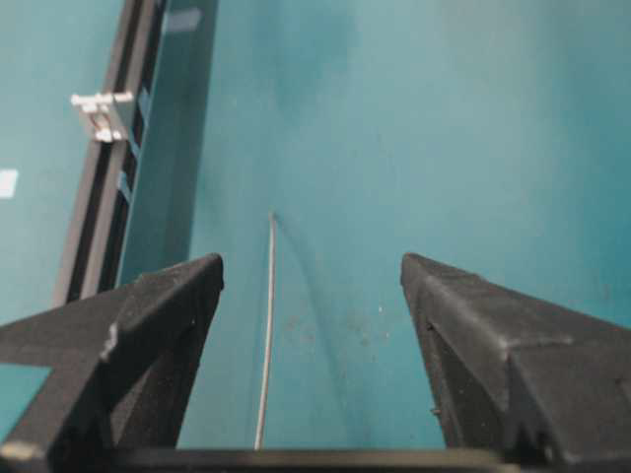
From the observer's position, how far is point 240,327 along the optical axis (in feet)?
0.989

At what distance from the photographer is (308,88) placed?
37.8 centimetres

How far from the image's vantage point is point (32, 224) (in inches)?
13.23

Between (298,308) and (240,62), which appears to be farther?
(240,62)

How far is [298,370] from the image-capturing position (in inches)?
11.42

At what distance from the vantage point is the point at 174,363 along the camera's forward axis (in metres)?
0.124

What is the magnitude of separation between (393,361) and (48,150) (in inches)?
8.86

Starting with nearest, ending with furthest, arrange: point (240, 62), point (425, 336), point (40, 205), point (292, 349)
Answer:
point (425, 336) < point (292, 349) < point (40, 205) < point (240, 62)

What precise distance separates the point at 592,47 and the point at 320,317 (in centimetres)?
23.9

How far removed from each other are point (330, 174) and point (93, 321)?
0.860 feet

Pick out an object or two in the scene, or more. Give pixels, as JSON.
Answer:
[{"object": "wire", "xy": [268, 339]}]

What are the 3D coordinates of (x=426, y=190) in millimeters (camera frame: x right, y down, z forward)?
(60, -29, 337)

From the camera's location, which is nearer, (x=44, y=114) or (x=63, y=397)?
(x=63, y=397)

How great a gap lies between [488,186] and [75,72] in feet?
0.836

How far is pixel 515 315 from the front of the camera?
94mm

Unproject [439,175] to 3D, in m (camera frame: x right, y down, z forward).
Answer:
(0.068, -0.037, 0.341)

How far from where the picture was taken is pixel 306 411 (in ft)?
0.920

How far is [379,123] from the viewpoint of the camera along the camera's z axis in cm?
36.1
